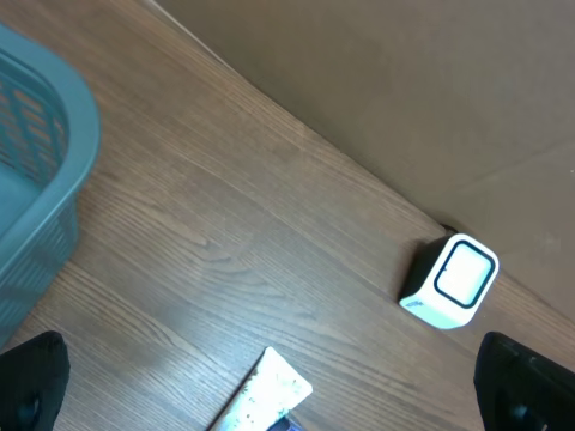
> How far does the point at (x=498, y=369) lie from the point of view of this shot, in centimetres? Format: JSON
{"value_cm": 8.1}
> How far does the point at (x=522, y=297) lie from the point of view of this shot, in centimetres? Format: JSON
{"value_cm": 69.1}
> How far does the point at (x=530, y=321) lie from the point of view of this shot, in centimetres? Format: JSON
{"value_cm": 68.1}
